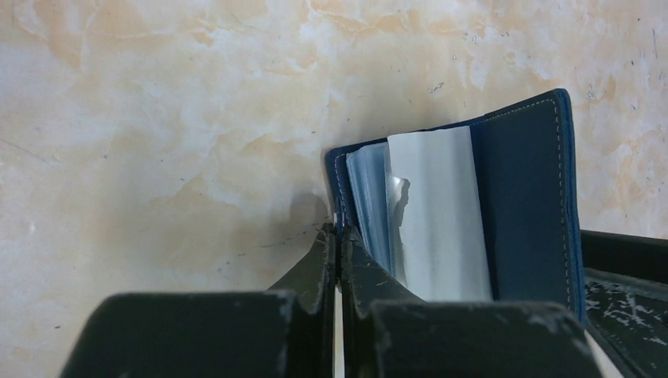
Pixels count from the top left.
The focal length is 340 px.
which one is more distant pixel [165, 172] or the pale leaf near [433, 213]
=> pale leaf near [433, 213]
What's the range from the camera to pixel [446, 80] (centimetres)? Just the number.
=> 18.2
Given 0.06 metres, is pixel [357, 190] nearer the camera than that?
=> no
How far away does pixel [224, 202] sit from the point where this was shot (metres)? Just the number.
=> 0.134
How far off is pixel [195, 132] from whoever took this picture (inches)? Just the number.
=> 5.1
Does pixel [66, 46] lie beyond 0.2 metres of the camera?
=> no
